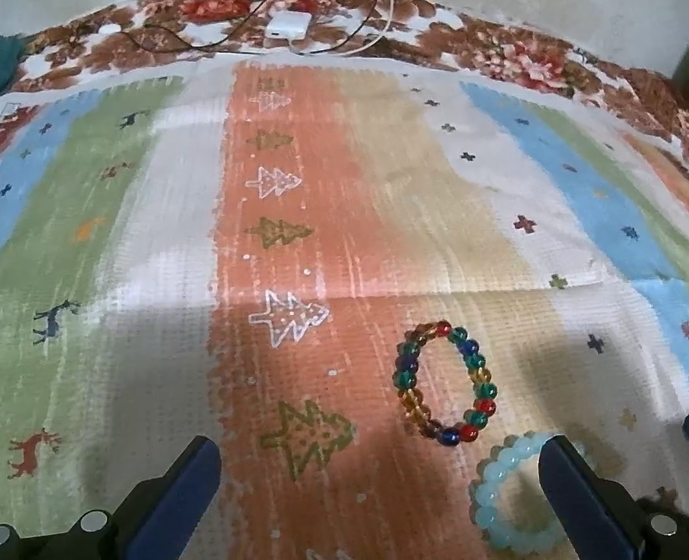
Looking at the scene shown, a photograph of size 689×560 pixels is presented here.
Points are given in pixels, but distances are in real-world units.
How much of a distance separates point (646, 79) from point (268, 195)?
3.654 feet

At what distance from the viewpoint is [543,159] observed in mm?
401

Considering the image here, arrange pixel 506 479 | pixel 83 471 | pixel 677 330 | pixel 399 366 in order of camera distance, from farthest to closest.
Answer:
pixel 677 330 > pixel 399 366 > pixel 506 479 > pixel 83 471

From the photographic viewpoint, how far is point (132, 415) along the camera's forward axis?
0.525 ft

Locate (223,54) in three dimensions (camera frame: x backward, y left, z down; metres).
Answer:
(-0.493, 0.181, -0.334)

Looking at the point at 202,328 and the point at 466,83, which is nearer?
the point at 202,328

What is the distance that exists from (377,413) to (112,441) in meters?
0.129

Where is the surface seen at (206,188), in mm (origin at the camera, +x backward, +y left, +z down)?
(-281, 104, -71)

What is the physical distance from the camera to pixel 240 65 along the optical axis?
18.17 inches

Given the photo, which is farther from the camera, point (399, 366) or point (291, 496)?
point (399, 366)

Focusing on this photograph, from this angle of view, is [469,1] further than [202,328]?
Yes

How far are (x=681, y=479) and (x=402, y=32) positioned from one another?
76.5 cm

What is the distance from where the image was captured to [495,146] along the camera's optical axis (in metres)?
0.398

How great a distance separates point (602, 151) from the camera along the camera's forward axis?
0.486 meters

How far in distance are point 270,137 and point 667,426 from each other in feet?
1.285

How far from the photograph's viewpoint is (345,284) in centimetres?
23.1

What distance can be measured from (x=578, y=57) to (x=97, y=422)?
1116mm

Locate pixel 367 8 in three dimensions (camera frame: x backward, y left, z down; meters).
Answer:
(-0.662, -0.033, -0.553)

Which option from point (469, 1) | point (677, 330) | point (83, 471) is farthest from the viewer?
point (469, 1)

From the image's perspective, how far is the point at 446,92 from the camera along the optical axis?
491 millimetres

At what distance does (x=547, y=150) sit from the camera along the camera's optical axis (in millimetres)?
424

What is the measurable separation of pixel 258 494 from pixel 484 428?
0.114 m

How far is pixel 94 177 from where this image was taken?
28.3cm
